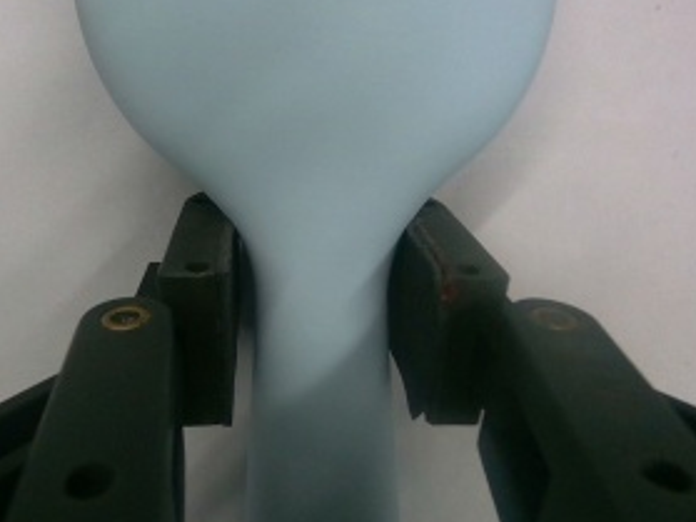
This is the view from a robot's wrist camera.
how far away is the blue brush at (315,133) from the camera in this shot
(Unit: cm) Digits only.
7.5
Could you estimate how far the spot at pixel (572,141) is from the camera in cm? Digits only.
11.7
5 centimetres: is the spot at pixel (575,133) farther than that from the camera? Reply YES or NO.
YES
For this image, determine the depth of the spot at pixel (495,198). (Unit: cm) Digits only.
11.3
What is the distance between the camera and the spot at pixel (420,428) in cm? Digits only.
10.6
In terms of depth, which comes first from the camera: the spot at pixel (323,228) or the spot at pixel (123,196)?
spot at pixel (323,228)
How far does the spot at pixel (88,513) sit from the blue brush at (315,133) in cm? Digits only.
5.3
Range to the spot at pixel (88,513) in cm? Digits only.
4.2
